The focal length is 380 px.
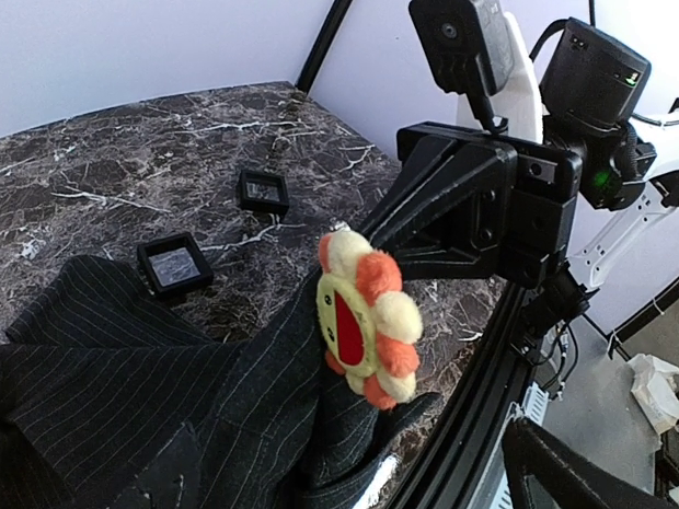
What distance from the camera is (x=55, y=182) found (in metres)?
0.397

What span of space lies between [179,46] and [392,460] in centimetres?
72.4

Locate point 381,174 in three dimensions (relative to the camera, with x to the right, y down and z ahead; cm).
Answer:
(8.6, -16.2, 74.9)

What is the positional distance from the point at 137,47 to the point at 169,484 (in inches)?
25.90

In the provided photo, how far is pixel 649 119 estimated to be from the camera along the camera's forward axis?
0.844 ft

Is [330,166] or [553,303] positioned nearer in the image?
[553,303]

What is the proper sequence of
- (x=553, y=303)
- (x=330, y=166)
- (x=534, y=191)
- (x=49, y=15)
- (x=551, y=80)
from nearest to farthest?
(x=534, y=191) < (x=551, y=80) < (x=49, y=15) < (x=553, y=303) < (x=330, y=166)

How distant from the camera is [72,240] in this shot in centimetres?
36.2

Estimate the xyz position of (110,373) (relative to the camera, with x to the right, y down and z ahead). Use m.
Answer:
(-0.190, 0.100, 0.262)

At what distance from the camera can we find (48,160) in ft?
1.345

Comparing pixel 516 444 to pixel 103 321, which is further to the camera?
pixel 103 321

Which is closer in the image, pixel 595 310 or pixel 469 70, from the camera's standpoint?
pixel 469 70

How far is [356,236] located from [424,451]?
351 mm

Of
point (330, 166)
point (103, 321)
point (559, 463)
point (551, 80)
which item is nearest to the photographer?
point (559, 463)

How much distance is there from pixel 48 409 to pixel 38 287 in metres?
0.158

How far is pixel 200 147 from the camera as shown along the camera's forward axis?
1.867 feet

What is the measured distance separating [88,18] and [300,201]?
1.485 ft

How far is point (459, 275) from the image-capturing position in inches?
6.88

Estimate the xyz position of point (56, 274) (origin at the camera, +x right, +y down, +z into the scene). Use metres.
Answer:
(-0.306, 0.022, 0.327)

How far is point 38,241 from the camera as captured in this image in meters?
0.337

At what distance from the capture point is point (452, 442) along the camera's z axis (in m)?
0.401

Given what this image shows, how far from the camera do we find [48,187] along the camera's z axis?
0.387 m

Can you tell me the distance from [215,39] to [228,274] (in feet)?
1.616
